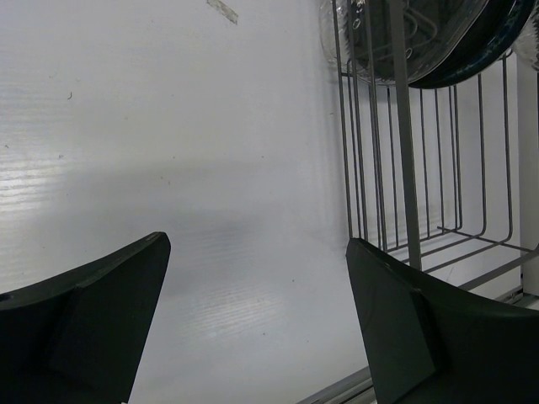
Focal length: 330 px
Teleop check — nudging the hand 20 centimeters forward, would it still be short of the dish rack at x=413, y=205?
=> no
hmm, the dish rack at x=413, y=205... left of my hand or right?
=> right
